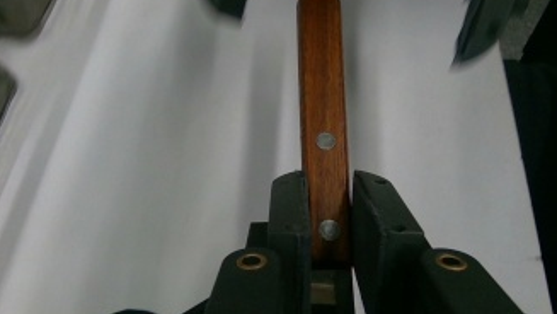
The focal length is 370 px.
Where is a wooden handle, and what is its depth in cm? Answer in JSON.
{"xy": [324, 161], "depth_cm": 9.8}
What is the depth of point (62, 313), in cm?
15.2
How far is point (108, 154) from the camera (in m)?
0.180
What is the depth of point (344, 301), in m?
0.086
